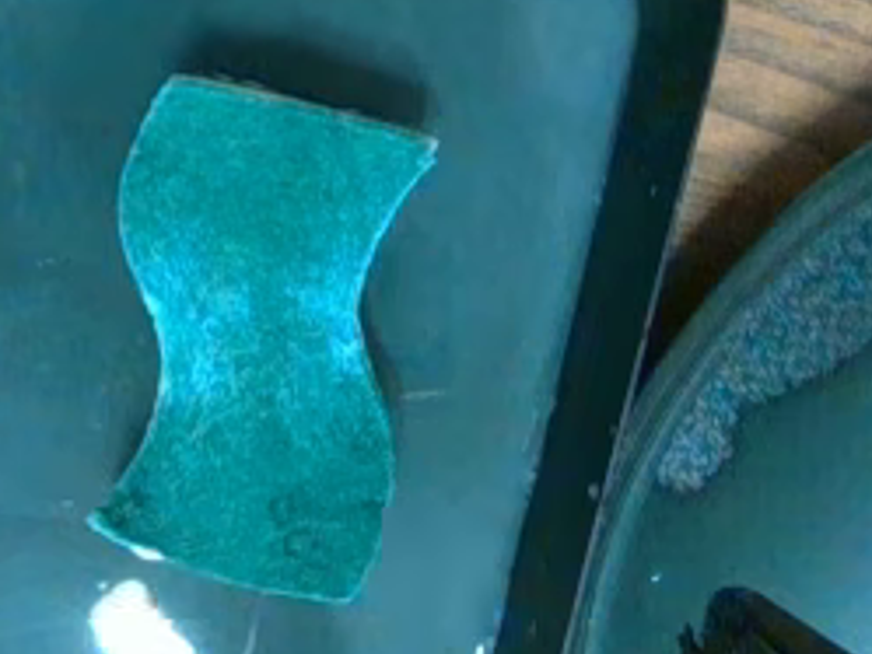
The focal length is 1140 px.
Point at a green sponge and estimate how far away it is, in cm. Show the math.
Location: (264, 176)
Endpoints: (225, 577), (286, 98)
Size in the image = sqrt((286 - 225)^2 + (577 - 98)^2) = 483 px
True size: about 11.7 cm
Distance = focal length * true size / size in the image = 1140 * 11.7 / 483 = 27.6 cm
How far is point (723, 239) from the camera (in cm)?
29.0
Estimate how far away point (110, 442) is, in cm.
29.8
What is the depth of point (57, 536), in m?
0.300
